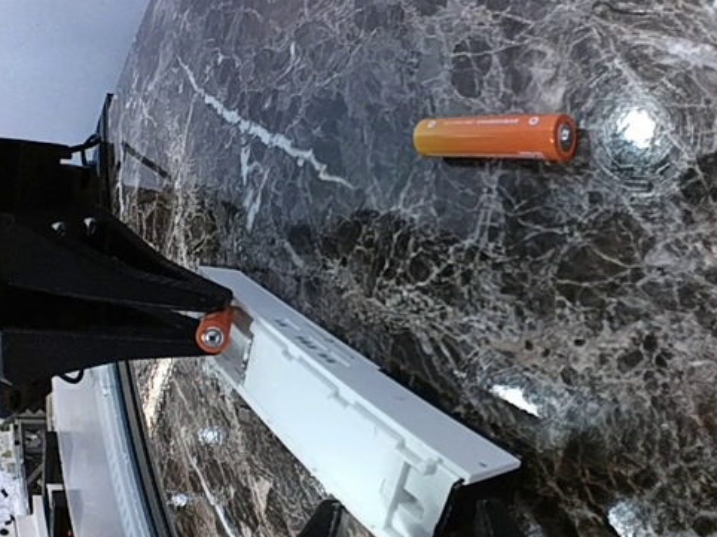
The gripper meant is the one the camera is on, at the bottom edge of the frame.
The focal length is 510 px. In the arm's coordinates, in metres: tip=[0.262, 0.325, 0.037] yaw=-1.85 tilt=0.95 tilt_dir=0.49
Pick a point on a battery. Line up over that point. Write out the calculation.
Battery: at (531, 136)
Spot straight below the gripper: (424, 517)
Error right in the picture ≈ 0.021 m
Error up in the picture ≈ 0.080 m
Picture right, in the arm's axes = (cos(yaw), sin(yaw)) = (cos(-1.85), sin(-1.85)) = (-0.276, -0.961)
Picture up, in the arm's axes = (-sin(yaw), cos(yaw)) = (0.961, -0.276)
Move = error right · picture right + error up · picture up = 0.021 · (-0.276, -0.961) + 0.080 · (0.961, -0.276) = (0.071, -0.042) m
Target = tip + move = (0.262, 0.325) + (0.071, -0.042) = (0.333, 0.283) m
Distance to move = √(0.071² + (-0.042)²) = 0.082 m
Already lined up (within 0.02 m)? 0.082 ≥ 0.02, so no
